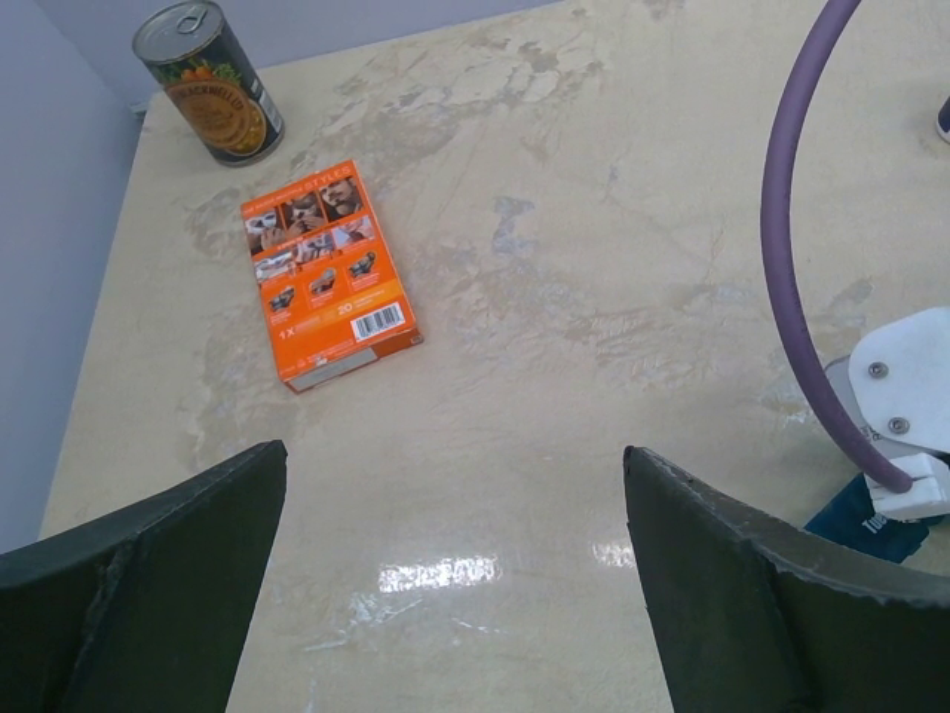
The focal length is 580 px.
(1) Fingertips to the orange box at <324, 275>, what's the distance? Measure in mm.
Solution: 303
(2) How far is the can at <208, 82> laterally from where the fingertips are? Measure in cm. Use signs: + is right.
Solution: -20.7
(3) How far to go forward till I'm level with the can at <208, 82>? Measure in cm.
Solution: 38.6
